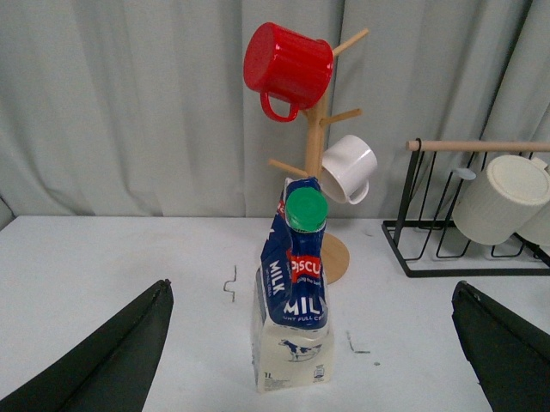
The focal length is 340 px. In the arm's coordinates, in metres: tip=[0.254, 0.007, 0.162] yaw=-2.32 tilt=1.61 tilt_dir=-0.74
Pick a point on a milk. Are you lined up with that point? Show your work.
Milk: pixel (292, 292)
Spot straight below the gripper: below the picture
Offset right in the picture ≈ 0.009 m
Offset up in the picture ≈ 0.120 m
Picture right, in the arm's axes = (cos(yaw), sin(yaw)) = (cos(-2.32), sin(-2.32)) = (-0.681, -0.732)
Picture up, in the arm's axes = (-sin(yaw), cos(yaw)) = (0.732, -0.681)
Move = offset right * picture right + offset up * picture up = 0.009 * (-0.681, -0.732) + 0.120 * (0.732, -0.681) = (0.082, -0.088) m
New position = tip + move = (0.254, 0.007) + (0.082, -0.088) = (0.336, -0.081) m
Distance to move = sqrt(0.082^2 + (-0.088)^2) = 0.120 m
Lined up (within 0.02 m)? 0.120 >= 0.02, so no
